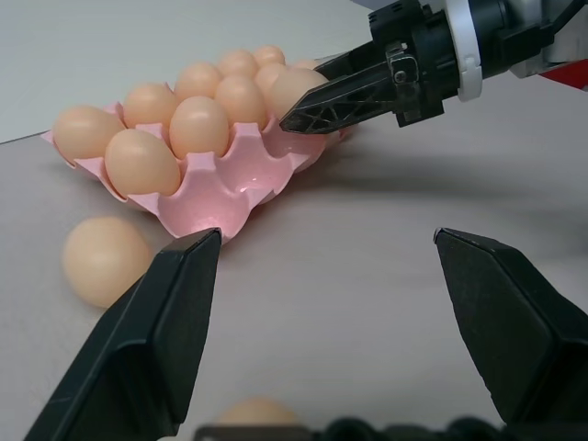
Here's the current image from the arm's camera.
Query: Who's farther from the camera here, the point at (66, 328) or the point at (175, 382)?
A: the point at (66, 328)
B: the point at (175, 382)
Result: A: the point at (66, 328)
Query: Which would the camera see as farther away: the point at (92, 313) or the point at (306, 232)?
A: the point at (306, 232)
B: the point at (92, 313)
Result: A: the point at (306, 232)
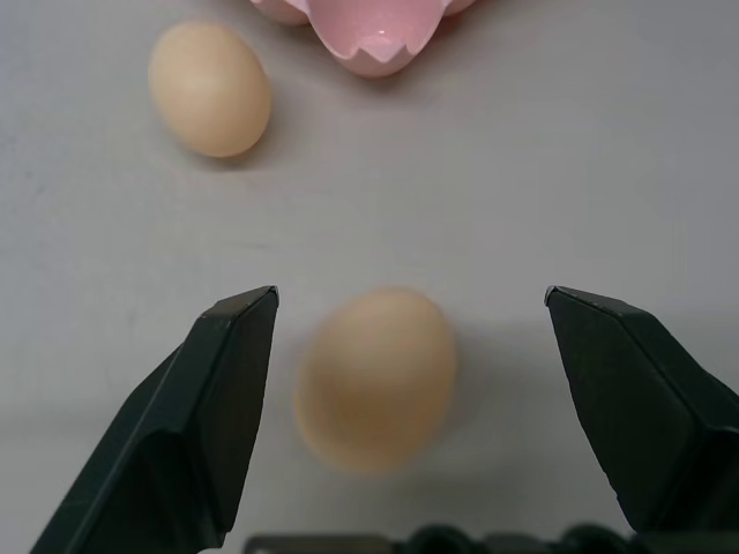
Query: Who's farther from the camera here, the point at (386, 364) or the point at (403, 249)?
A: the point at (403, 249)
B: the point at (386, 364)
Result: A: the point at (403, 249)
Query: Which would the camera see as farther away: the point at (329, 150) or the point at (181, 50)?
A: the point at (181, 50)
B: the point at (329, 150)
Result: B: the point at (329, 150)
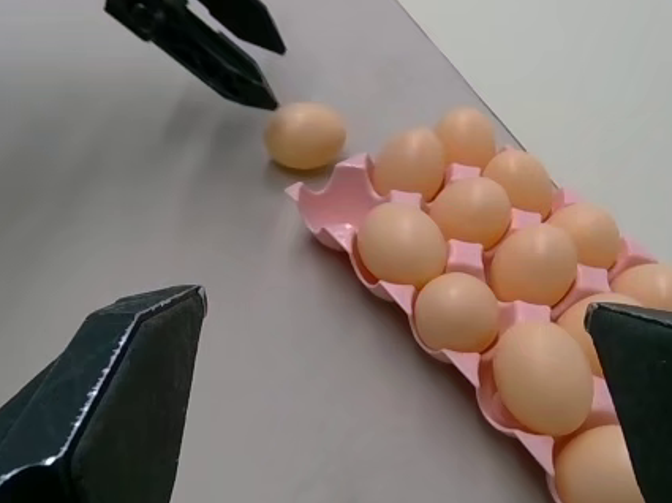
Query: Who's farther from the camera here, the point at (146, 400) or the point at (222, 46)?
A: the point at (146, 400)
B: the point at (222, 46)
Result: B: the point at (222, 46)
Query: Which would the camera see as farther away: the point at (294, 279) or the point at (663, 450)?
A: the point at (294, 279)
B: the point at (663, 450)
Result: A: the point at (294, 279)
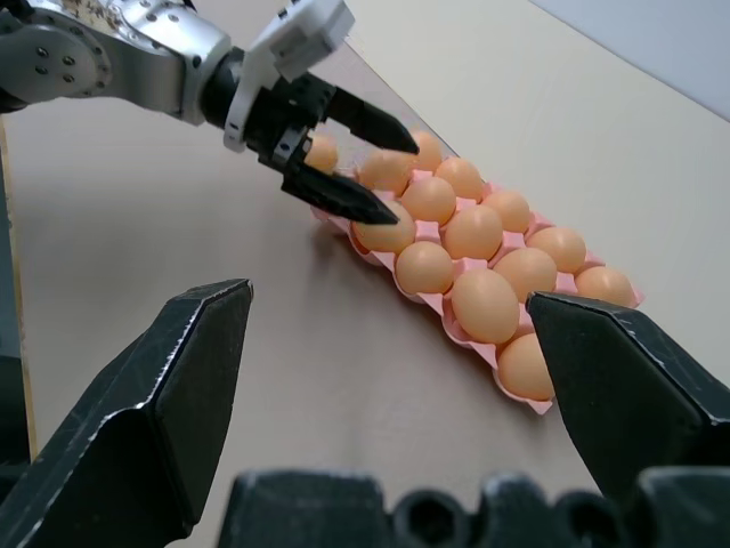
Query: Who's farther from the camera here, the point at (301, 292) or the point at (41, 54)?
A: the point at (301, 292)
B: the point at (41, 54)
Result: A: the point at (301, 292)
Query: Which would the camera see as farther away: the point at (537, 167) or the point at (366, 322)?
A: the point at (537, 167)
B: the point at (366, 322)
Result: A: the point at (537, 167)
